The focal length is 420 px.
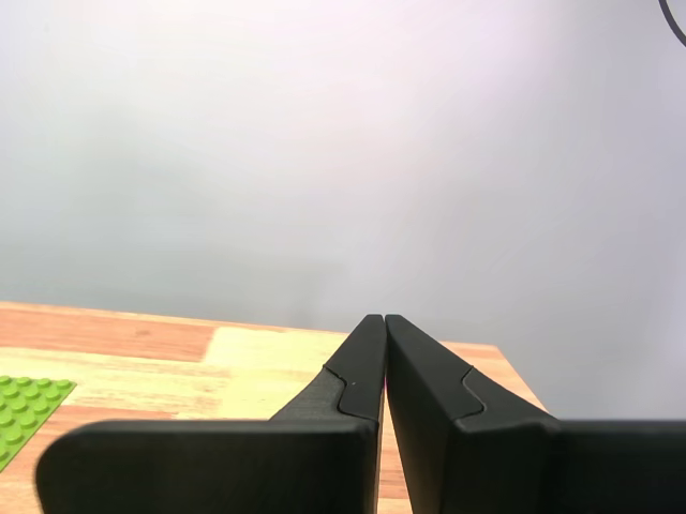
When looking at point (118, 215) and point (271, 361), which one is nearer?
point (271, 361)

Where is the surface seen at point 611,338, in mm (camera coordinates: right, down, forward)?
(738, 232, 1184)

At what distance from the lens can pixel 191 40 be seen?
87.5 cm

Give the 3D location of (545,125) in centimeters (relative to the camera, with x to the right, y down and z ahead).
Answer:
(45.6, -30.7, 98.3)

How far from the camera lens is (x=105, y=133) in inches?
36.22

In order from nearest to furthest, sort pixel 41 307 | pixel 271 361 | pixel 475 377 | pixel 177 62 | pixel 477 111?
pixel 475 377 < pixel 271 361 < pixel 41 307 < pixel 177 62 < pixel 477 111

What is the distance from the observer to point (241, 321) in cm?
108.6

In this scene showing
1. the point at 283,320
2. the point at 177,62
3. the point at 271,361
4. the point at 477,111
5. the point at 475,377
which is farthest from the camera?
the point at 283,320

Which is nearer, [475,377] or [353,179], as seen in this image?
[475,377]

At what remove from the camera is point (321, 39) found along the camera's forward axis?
2.924 ft

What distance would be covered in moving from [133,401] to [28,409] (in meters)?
0.076

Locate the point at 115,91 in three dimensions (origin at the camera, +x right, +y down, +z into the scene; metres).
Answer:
(-0.502, -0.354, 0.896)

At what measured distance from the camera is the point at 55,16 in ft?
2.776

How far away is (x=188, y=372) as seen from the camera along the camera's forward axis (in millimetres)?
418

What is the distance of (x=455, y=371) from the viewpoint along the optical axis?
7.4 cm

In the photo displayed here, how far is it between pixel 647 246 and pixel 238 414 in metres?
1.156

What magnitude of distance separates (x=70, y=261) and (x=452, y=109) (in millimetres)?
966

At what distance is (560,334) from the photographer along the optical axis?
46.00 inches

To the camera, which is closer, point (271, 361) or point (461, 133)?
point (271, 361)

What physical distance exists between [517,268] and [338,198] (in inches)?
19.63

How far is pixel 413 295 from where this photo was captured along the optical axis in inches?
43.25

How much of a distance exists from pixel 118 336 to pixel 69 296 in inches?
28.14

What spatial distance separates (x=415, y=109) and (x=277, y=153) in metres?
0.327
